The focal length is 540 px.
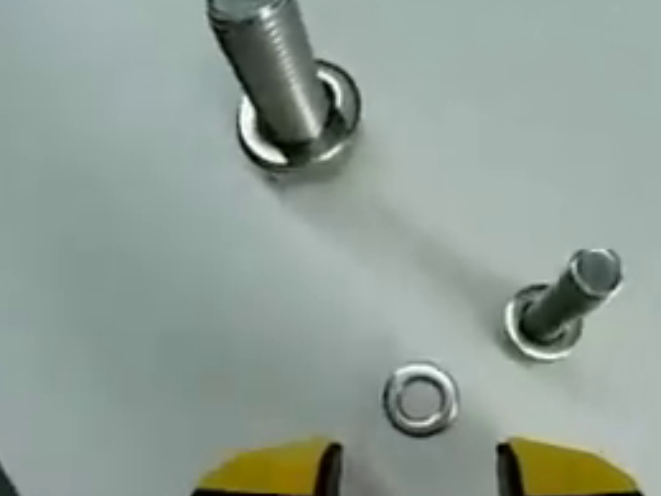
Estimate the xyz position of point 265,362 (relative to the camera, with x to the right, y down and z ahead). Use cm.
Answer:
(-1.8, 3.2, 14.8)

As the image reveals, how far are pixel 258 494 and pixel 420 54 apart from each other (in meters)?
0.143

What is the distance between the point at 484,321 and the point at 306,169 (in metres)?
0.070

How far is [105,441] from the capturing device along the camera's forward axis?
14.9 centimetres

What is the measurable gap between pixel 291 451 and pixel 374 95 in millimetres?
114

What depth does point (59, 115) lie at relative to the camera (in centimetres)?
19.1

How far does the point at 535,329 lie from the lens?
0.398 ft

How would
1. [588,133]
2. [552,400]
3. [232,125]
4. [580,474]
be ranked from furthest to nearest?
1. [232,125]
2. [588,133]
3. [552,400]
4. [580,474]

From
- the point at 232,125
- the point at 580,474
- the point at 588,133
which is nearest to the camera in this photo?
the point at 580,474

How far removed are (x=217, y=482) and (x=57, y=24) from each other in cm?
21.5

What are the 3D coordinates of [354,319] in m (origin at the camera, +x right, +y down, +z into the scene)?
(0.007, 0.020, 0.148)

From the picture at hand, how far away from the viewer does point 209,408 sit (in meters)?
0.147

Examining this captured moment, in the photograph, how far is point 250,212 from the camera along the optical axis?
16.3 centimetres

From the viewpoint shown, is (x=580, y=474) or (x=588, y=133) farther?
(x=588, y=133)

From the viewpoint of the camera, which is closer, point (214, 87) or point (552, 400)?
point (552, 400)

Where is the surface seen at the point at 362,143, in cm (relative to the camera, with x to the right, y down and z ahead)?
(1.0, -3.2, 16.3)

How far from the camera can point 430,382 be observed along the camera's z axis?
139 millimetres

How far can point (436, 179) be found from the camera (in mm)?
156

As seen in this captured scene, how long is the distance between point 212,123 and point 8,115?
0.342 ft

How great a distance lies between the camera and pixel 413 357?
0.142 meters

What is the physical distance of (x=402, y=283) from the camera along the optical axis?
149 millimetres

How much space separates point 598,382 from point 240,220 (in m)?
0.114

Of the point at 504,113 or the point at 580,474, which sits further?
the point at 504,113
